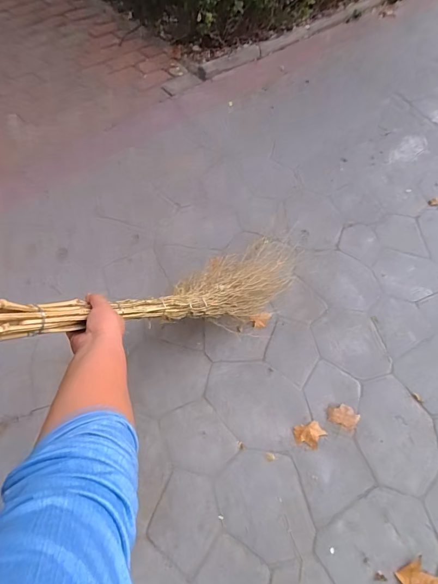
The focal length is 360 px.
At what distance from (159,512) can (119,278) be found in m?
0.906

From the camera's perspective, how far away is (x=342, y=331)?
4.886 ft

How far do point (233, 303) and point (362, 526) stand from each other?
2.659ft

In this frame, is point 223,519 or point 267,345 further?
point 267,345

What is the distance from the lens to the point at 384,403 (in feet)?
4.384

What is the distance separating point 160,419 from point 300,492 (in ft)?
1.676

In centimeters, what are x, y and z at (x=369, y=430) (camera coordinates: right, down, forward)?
(52.8, 48.8, 127.1)

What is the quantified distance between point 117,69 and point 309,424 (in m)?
2.467

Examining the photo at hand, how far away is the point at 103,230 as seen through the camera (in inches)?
64.57

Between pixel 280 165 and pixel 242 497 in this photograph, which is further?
pixel 280 165

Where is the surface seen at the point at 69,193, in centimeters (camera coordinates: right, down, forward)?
(-74.3, -48.8, 179.5)

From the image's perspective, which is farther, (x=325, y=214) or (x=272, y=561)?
(x=325, y=214)

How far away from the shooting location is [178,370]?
1.334 metres

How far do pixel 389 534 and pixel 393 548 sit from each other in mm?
36

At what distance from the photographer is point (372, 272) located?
1664mm

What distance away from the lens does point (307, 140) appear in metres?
2.078

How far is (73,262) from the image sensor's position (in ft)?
5.030

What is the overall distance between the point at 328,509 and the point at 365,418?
331 millimetres

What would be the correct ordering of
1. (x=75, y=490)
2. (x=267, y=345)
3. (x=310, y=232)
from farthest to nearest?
(x=310, y=232), (x=267, y=345), (x=75, y=490)

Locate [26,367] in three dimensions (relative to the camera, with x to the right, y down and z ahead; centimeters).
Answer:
(-69.1, 27.2, 130.1)

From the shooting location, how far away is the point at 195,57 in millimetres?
2375

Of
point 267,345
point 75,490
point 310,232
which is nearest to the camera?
point 75,490

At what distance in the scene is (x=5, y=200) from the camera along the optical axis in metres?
1.727
